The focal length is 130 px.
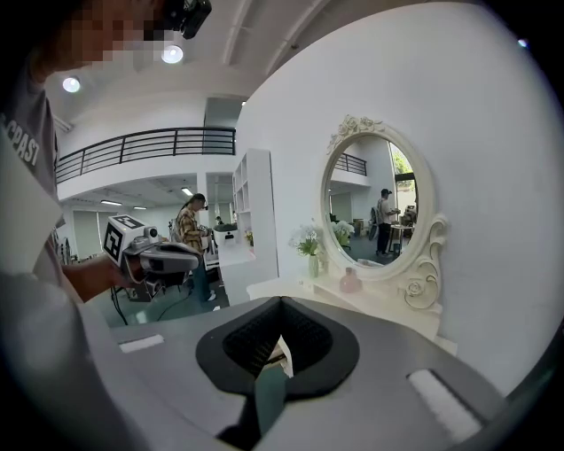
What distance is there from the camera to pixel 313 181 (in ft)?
2.637

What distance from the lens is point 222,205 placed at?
4106mm

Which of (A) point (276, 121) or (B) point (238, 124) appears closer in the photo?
(A) point (276, 121)

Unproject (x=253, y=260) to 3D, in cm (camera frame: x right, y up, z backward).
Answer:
(-30.4, -37.4, -136.7)

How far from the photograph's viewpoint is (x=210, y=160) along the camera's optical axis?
2.944 metres

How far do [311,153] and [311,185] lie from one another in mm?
206

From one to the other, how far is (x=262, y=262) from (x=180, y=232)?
112.3cm

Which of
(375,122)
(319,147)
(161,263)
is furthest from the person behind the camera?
(319,147)

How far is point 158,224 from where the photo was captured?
3.343 meters

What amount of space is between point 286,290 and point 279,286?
0.211 ft

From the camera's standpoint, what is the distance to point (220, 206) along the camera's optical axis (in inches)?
160.46

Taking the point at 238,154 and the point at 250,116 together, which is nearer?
the point at 250,116

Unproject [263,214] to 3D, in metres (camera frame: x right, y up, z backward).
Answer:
(-0.191, 0.112, -1.394)

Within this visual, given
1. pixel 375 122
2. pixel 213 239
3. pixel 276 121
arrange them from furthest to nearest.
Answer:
pixel 213 239 > pixel 276 121 > pixel 375 122

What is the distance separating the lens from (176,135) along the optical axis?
2.587 m

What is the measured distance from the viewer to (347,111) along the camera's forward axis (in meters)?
0.486

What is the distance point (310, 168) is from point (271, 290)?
80.6cm

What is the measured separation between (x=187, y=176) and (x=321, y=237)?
366.9 cm

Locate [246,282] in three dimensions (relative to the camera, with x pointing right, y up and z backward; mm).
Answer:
(-384, -607, -1341)

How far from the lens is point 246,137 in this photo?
7.321ft

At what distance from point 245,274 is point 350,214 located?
3.812 ft

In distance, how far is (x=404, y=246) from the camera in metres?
0.389

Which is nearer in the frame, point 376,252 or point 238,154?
point 376,252
